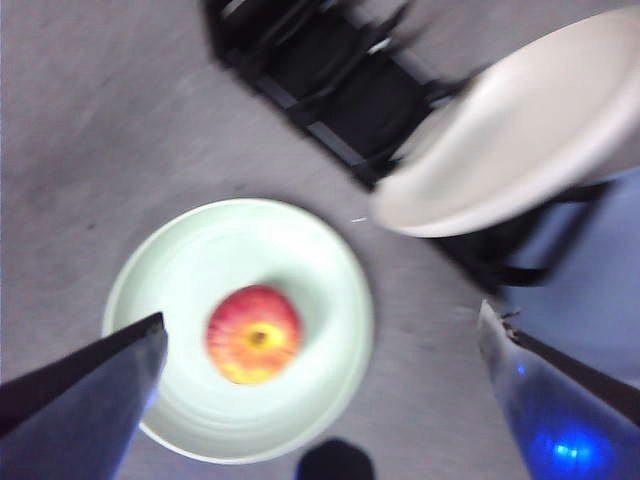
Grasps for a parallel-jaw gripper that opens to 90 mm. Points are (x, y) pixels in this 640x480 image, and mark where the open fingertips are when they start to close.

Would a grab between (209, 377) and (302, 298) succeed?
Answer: Yes

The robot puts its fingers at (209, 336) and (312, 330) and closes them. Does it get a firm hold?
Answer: Yes

